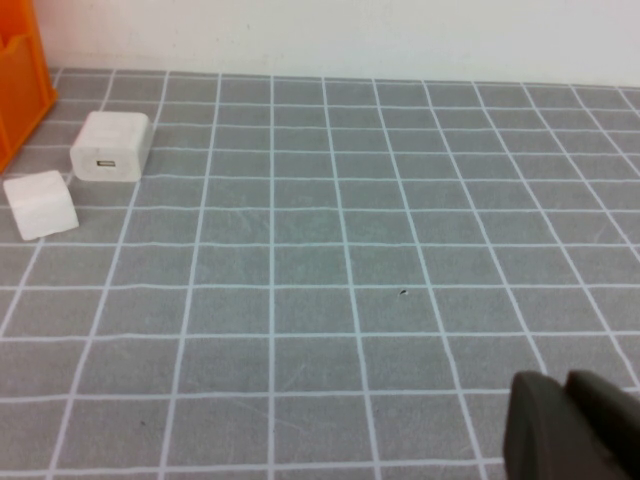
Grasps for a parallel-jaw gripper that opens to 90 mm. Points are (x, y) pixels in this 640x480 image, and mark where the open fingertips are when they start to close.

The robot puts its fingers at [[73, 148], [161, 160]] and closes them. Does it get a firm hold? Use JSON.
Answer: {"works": true}

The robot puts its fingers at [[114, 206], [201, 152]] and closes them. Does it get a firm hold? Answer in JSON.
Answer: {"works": false, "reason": "misses"}

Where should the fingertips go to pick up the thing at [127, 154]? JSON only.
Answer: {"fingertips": [[69, 180], [162, 133]]}

